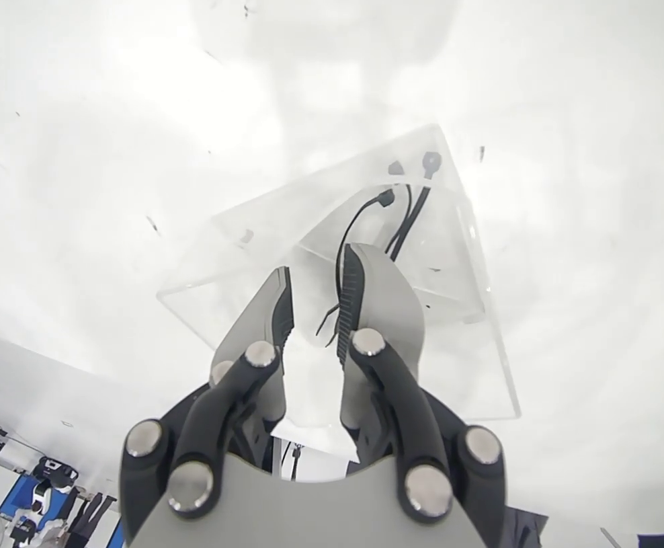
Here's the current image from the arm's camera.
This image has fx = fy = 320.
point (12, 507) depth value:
323.1 cm
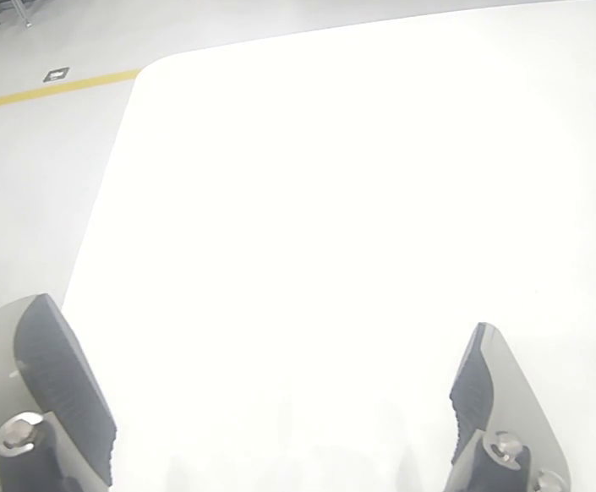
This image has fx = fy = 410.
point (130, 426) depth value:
20.7 cm
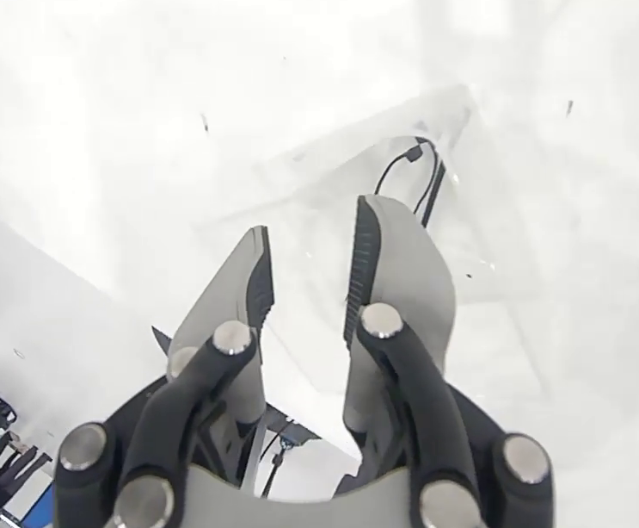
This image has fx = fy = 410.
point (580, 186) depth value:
12.9 cm
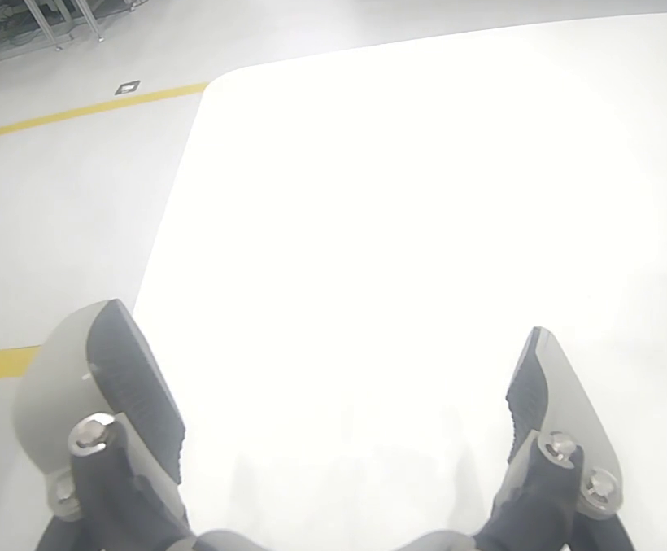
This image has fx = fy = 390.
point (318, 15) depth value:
240.3 cm
